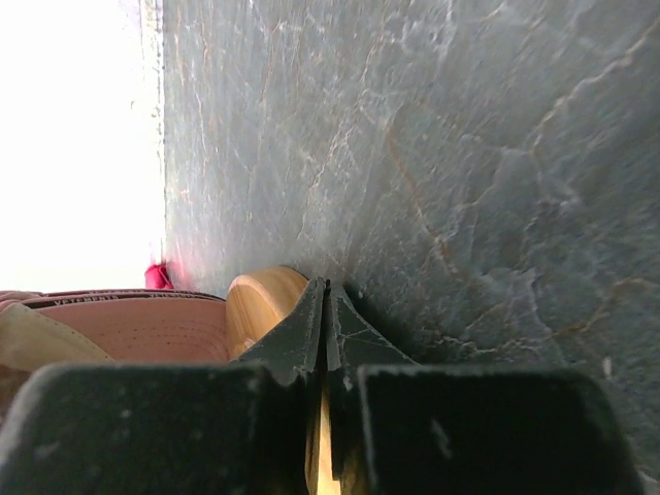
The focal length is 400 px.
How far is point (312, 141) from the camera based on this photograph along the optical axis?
0.146 m

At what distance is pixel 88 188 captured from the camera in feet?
1.593

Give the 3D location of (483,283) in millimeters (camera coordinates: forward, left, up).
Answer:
(89, -34, -8)

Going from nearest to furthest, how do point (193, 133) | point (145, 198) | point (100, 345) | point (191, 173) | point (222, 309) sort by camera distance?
point (100, 345), point (222, 309), point (193, 133), point (191, 173), point (145, 198)

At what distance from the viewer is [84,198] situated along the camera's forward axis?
1.646 ft

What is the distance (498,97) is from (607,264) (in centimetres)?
3.6

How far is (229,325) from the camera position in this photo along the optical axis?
22.8 centimetres

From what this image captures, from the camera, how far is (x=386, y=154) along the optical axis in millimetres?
110

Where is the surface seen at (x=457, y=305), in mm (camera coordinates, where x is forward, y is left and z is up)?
(98, -31, -14)

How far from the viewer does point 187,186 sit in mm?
379

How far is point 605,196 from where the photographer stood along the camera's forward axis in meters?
0.064

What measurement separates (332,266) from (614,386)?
0.097m

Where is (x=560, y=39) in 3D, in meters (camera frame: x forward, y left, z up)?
(0.065, -0.037, 0.034)

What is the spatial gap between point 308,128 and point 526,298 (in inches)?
3.80

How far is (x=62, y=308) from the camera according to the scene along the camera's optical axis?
18.4 centimetres

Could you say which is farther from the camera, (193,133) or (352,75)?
(193,133)

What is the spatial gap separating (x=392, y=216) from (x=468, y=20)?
0.051 m

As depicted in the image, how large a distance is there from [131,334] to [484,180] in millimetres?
184

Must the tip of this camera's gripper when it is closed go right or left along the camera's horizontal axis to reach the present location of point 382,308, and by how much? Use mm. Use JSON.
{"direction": "right", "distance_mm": 18}

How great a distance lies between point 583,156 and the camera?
6.5 centimetres

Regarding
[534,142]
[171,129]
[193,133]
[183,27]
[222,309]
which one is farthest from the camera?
[171,129]

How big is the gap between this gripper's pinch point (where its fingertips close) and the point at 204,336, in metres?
0.107

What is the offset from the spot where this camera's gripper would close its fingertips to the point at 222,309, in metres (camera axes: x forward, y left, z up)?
(0.087, 0.061, -0.019)

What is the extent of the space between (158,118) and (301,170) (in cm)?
32.2

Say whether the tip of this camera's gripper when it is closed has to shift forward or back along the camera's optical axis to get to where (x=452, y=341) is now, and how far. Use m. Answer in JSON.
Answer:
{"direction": "back", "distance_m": 0.047}

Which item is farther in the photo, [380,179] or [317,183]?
[317,183]

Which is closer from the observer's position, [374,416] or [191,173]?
[374,416]
